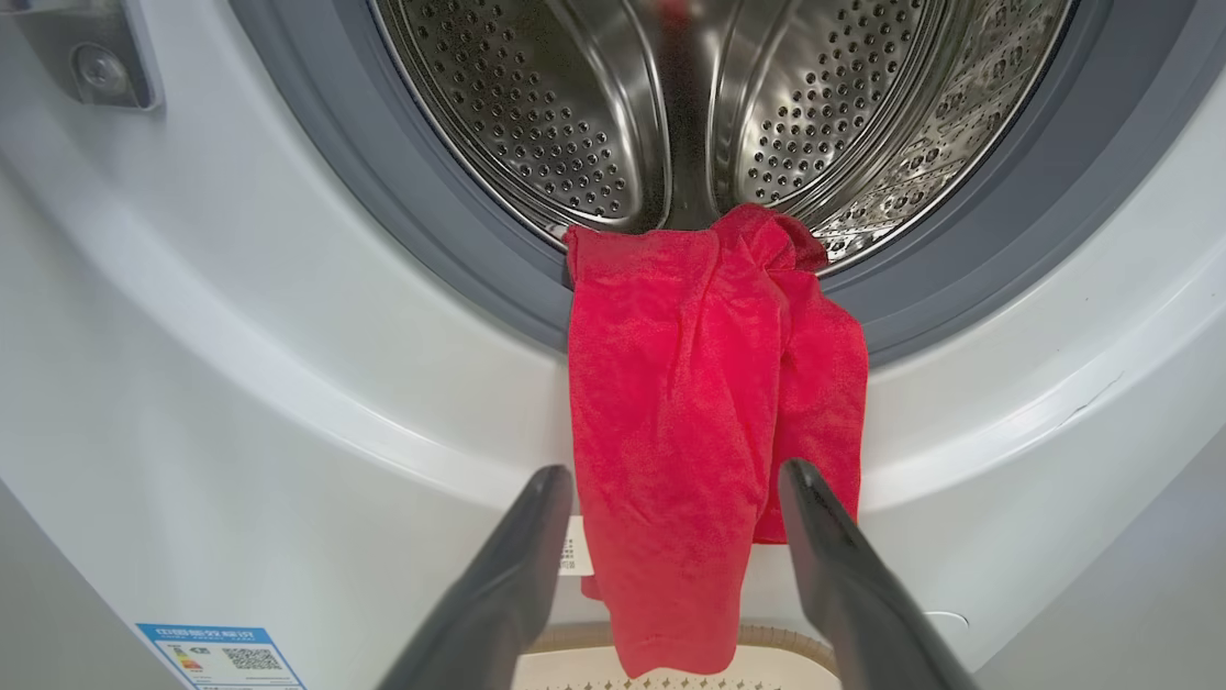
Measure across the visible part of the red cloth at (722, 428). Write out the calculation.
True span ~ 16.5 cm
Edges: (709, 230), (736, 633)
Span in the image = sqrt((736 - 709)**2 + (633 - 230)**2) = 404 px
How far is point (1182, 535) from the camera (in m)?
0.639
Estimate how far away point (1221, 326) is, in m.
0.235
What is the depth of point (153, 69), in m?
0.138
